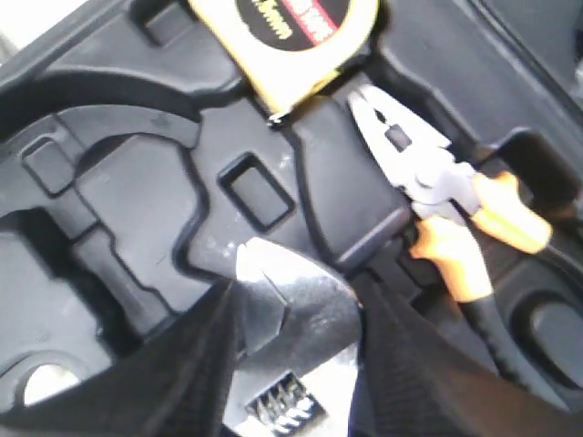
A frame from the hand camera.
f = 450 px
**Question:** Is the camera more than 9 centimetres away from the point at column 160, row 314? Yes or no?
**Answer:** yes

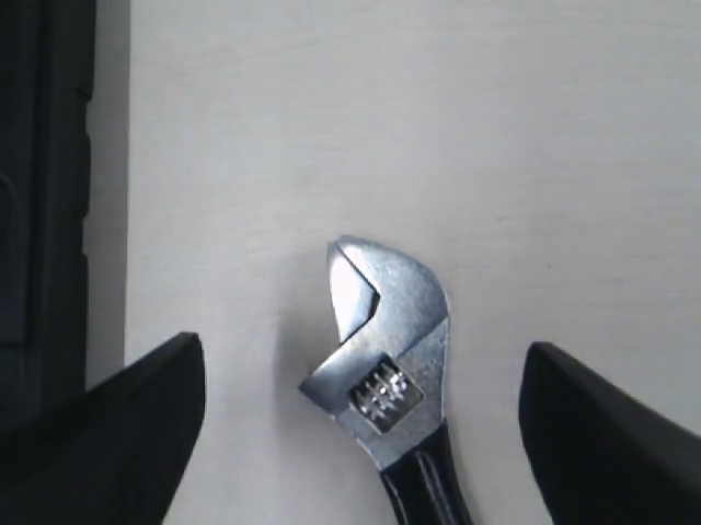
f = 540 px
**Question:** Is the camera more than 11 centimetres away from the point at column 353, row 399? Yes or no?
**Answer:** yes

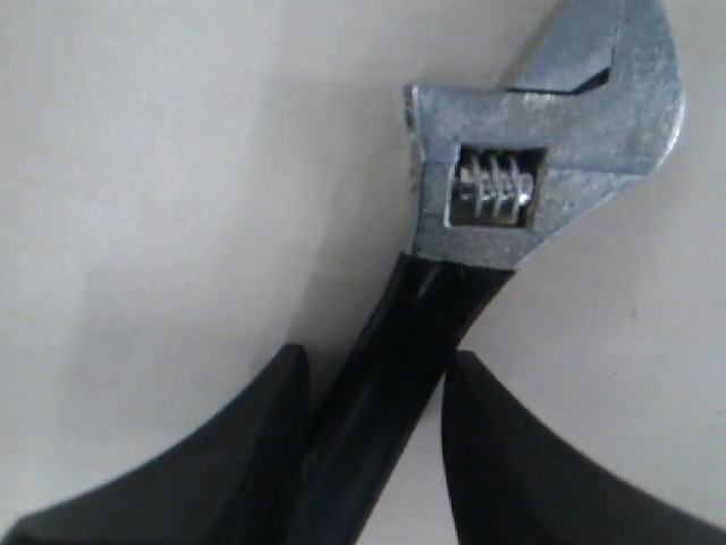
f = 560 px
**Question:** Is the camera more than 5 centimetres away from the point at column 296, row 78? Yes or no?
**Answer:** yes

